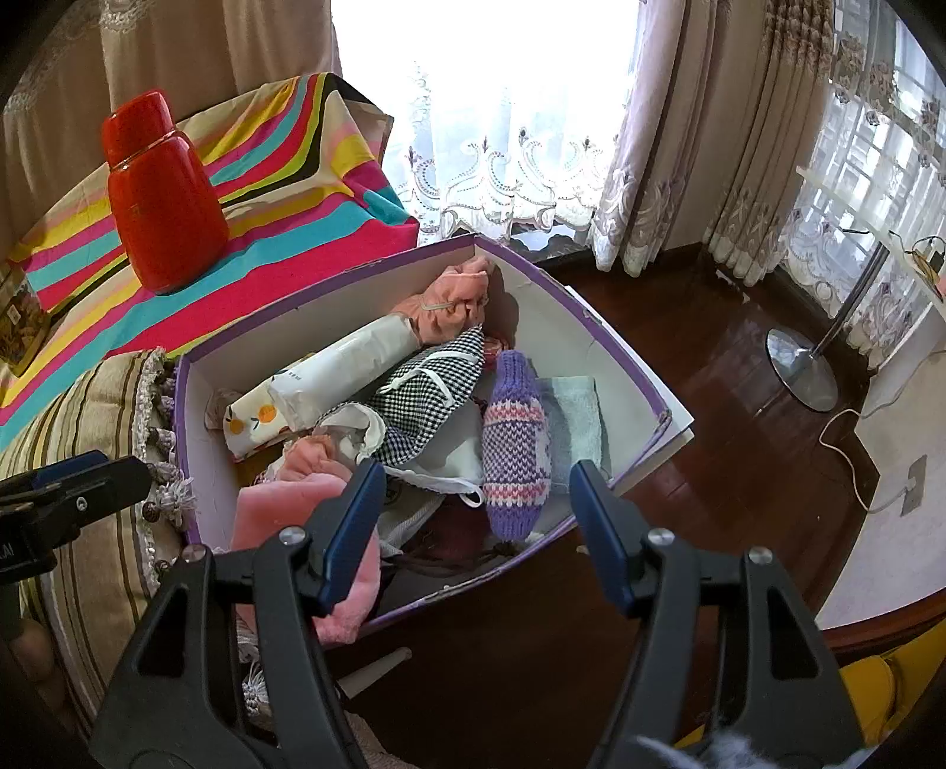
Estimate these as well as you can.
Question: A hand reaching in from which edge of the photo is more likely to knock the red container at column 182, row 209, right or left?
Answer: Left

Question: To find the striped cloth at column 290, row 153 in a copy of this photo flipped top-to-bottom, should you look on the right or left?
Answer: Left

